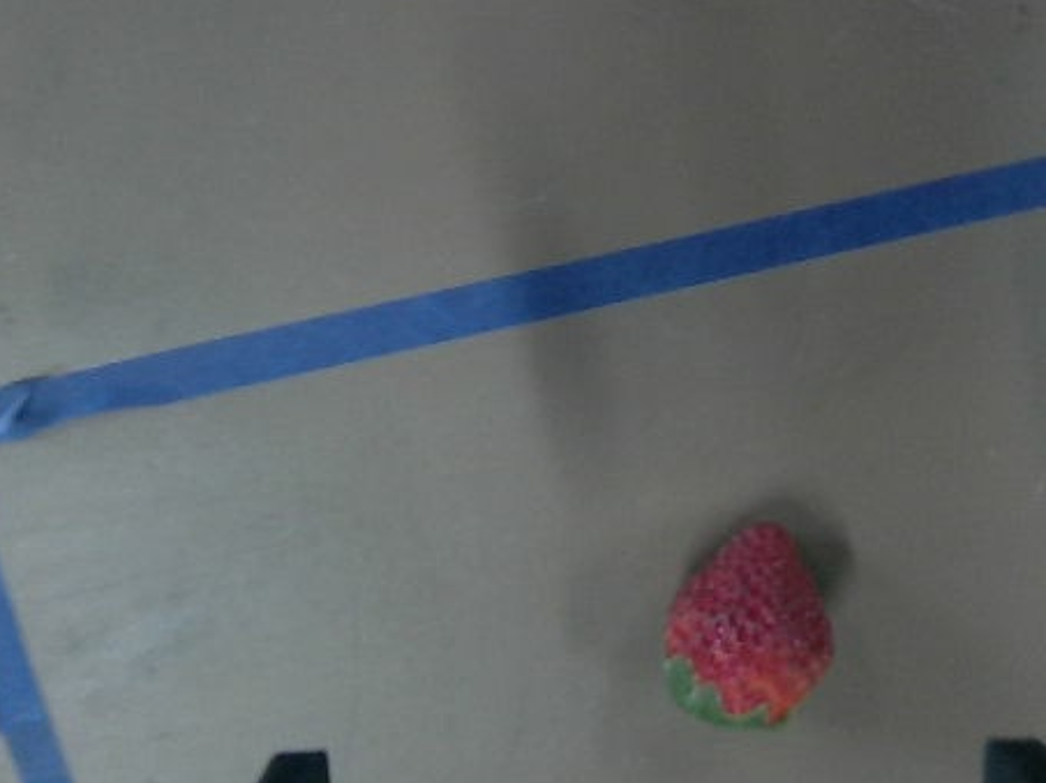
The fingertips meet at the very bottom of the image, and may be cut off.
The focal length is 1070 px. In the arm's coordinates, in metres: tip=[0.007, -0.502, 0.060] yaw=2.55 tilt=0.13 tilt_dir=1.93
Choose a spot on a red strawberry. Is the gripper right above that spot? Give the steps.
Red strawberry: pixel (746, 640)
Spot straight below the gripper: (599, 612)
Gap right in the image ≈ 0.024 m
Gap up in the image ≈ 0.004 m
Image right, in the arm's axes = (cos(yaw), sin(yaw)) = (cos(2.55), sin(2.55)) = (-0.830, 0.558)
Image up, in the arm's axes = (-sin(yaw), cos(yaw)) = (-0.558, -0.830)
Move = gap right × image right + gap up × image up = 0.024 × (-0.830, 0.558) + 0.004 × (-0.558, -0.830) = (-0.022, 0.010) m
Target = tip + move = (0.007, -0.502) + (-0.022, 0.010) = (-0.015, -0.492) m
Distance to move = √((-0.022)² + 0.010²) = 0.024 m
Lined up (within 0.02 m)? 0.024 ≥ 0.02, so no
